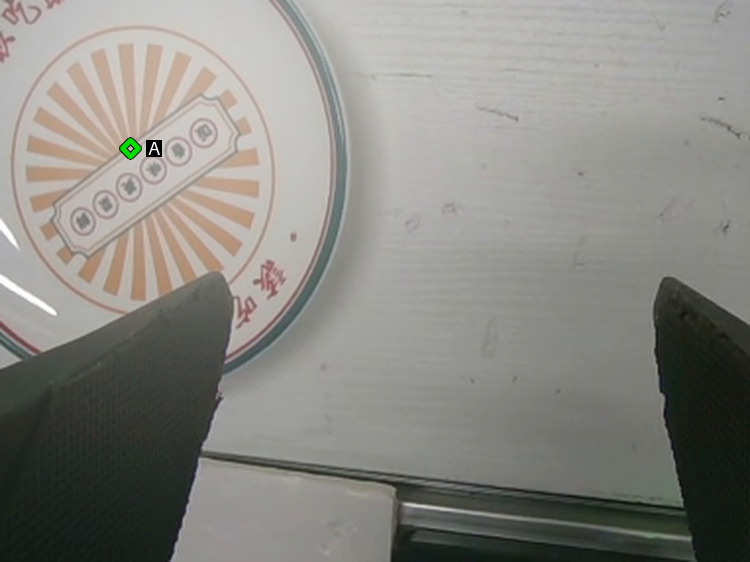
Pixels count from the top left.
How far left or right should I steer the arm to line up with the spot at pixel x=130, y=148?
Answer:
About 5.0in left, I think.
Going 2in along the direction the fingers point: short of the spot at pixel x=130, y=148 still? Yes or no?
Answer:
Yes
